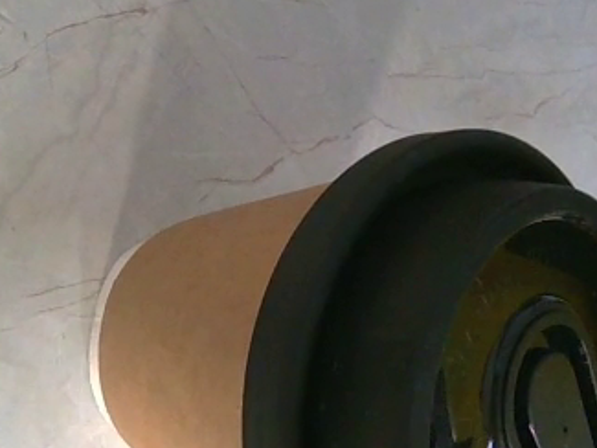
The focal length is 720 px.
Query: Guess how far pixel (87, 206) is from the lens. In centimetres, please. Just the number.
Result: 17.1
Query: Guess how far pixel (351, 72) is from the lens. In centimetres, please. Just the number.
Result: 22.8
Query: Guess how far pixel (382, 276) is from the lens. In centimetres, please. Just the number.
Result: 9.9
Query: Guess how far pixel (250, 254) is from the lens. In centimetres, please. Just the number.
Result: 11.9
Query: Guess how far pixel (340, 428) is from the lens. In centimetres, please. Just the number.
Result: 9.4
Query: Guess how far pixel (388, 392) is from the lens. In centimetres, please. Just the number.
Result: 9.0
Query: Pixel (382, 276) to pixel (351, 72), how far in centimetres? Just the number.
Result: 13.9
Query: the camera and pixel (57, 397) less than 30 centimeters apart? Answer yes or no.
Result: yes
